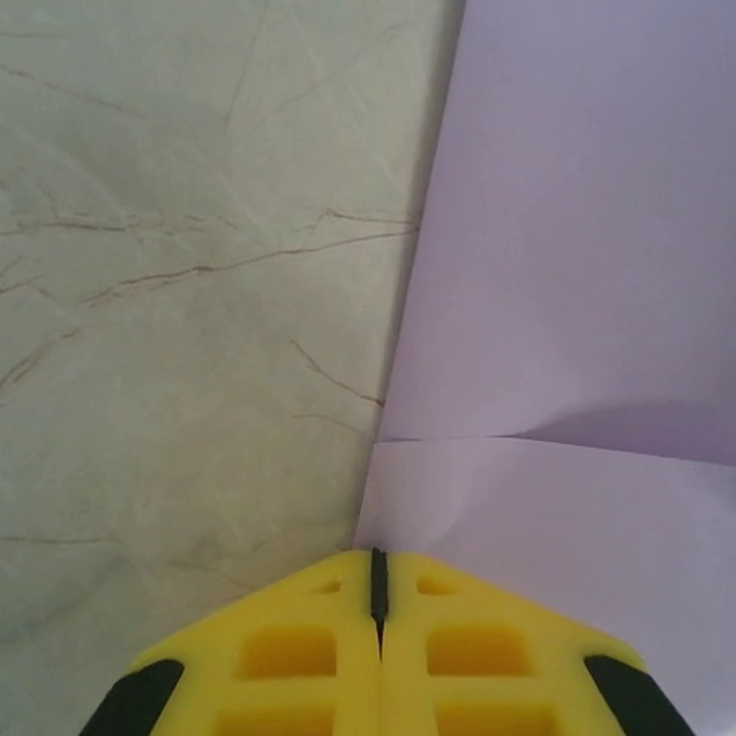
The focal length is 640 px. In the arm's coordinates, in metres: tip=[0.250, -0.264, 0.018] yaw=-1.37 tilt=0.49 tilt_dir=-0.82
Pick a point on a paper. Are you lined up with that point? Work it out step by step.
Paper: at (660, 265)
Spot straight below the gripper: (373, 581)
Gap right in the image ≈ 0.050 m
Gap up in the image ≈ 0.046 m
Image right, in the arm's axes = (cos(yaw), sin(yaw)) = (cos(-1.37), sin(-1.37)) = (0.199, -0.980)
Image up, in the arm's axes = (-sin(yaw), cos(yaw)) = (0.980, 0.199)
Move = gap right · image right + gap up · image up = 0.050 · (0.199, -0.980) + 0.046 · (0.980, 0.199) = (0.055, -0.040) m
New position = tip + move = (0.250, -0.264) + (0.055, -0.040) = (0.305, -0.304) m
Length of the move = √(0.055² + (-0.040)²) = 0.068 m
Lined up (within 0.02 m)? 0.068 ≥ 0.02, so no
